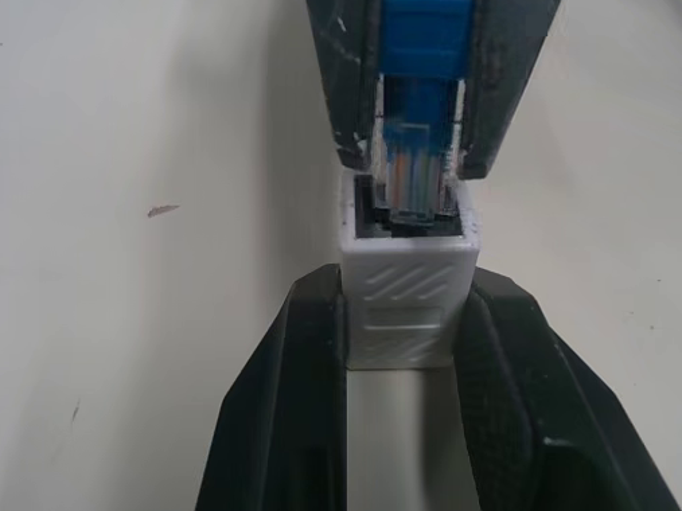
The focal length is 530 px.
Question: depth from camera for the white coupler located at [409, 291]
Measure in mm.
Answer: 81 millimeters

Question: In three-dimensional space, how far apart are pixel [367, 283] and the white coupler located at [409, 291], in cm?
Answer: 0.7 centimeters

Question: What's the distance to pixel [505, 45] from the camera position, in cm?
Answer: 5.9 centimeters

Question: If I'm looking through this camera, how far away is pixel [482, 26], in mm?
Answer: 59 millimeters

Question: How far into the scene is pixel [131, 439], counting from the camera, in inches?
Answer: 3.6 inches

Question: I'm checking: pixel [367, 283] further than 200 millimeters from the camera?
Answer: No

